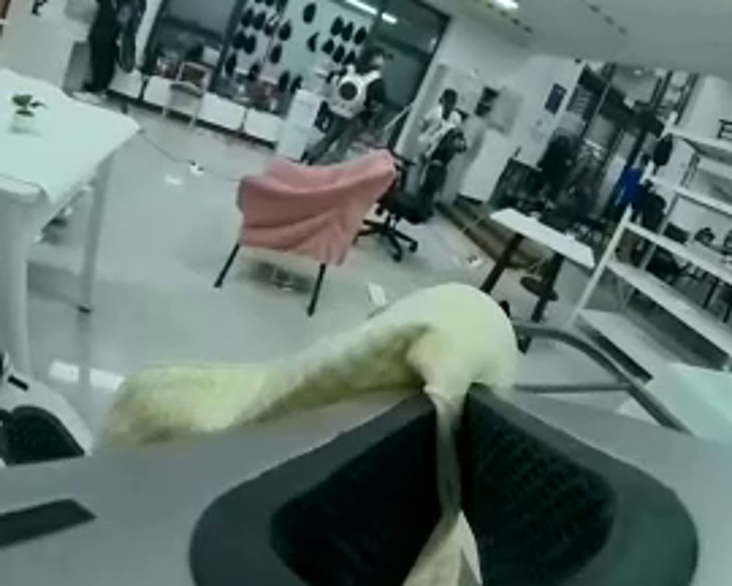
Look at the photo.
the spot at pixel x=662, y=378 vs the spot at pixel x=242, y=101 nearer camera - the spot at pixel x=662, y=378
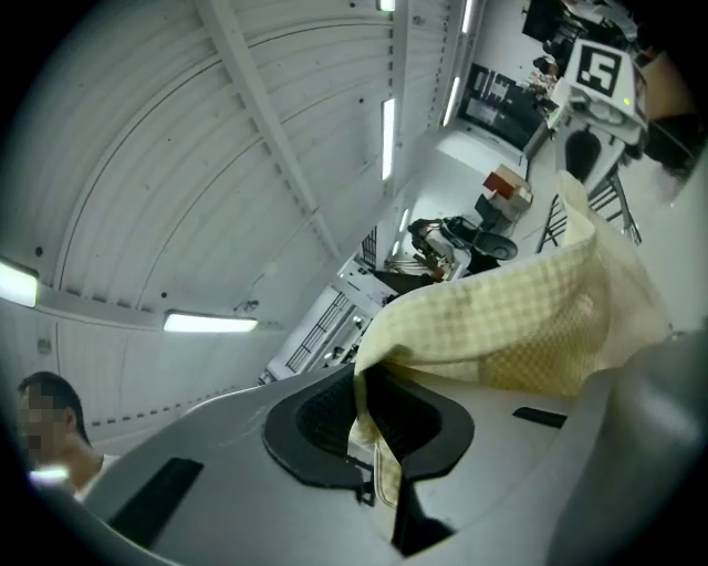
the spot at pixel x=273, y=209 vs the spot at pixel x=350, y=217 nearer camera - the spot at pixel x=273, y=209
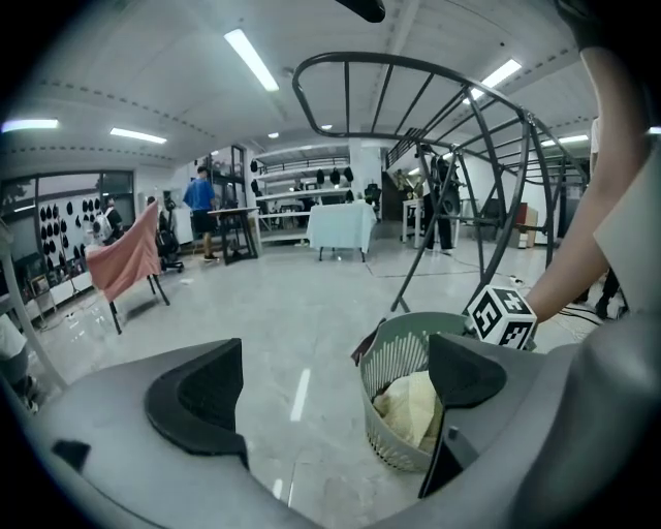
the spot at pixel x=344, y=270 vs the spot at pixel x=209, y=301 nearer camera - the spot at pixel x=209, y=301
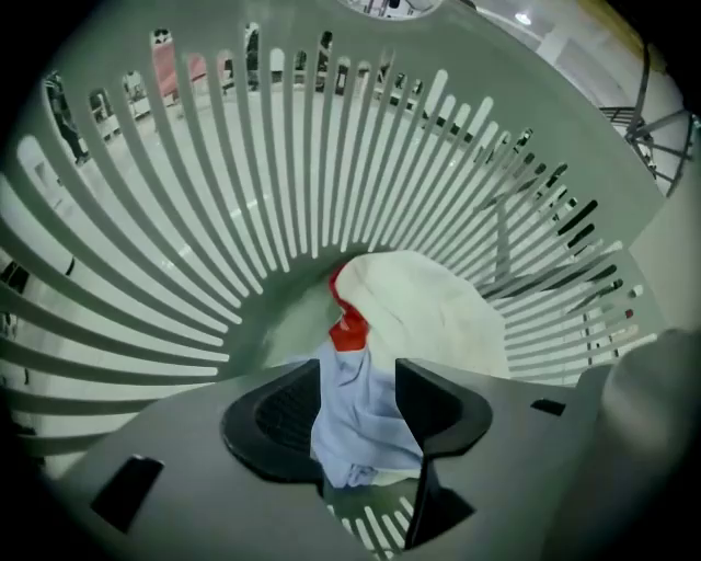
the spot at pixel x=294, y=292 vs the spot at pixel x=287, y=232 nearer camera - the spot at pixel x=287, y=232
